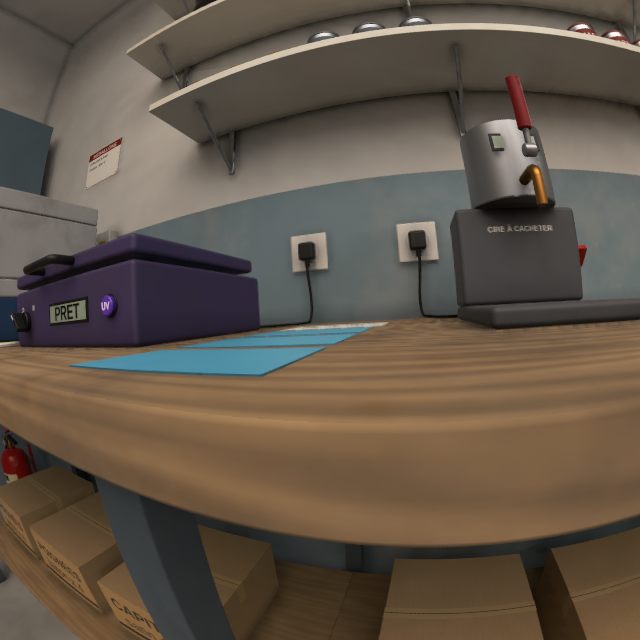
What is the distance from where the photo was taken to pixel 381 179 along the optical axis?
68.1 cm

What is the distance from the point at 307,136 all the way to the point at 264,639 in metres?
1.15

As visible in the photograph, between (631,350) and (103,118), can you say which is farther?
(103,118)

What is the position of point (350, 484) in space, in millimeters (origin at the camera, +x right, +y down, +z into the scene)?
(7, 36, 66)

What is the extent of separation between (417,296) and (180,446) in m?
0.65

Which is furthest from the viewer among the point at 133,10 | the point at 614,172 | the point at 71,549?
the point at 133,10

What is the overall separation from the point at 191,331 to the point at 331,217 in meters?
0.46

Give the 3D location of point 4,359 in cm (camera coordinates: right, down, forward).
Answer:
(-29.3, 3.7, 20.5)

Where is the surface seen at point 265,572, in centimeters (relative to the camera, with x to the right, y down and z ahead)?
(-11.9, 55.0, 56.6)

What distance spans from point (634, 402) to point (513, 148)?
1.312 ft

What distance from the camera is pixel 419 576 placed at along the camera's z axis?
0.47m

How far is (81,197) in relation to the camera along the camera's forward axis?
1.00 meters

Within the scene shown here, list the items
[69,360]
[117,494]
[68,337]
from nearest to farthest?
[117,494] < [69,360] < [68,337]

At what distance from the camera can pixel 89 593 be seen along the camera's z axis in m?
0.42

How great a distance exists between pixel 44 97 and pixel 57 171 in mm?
679

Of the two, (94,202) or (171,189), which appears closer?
(171,189)

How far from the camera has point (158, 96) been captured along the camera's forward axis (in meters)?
0.88

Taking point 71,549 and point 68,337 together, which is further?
point 71,549

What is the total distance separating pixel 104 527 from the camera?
23.12 inches

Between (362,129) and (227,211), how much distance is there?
1.295 feet

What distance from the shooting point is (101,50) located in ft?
3.35

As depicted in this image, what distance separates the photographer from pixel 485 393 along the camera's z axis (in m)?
0.07

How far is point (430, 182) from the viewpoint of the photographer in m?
0.65
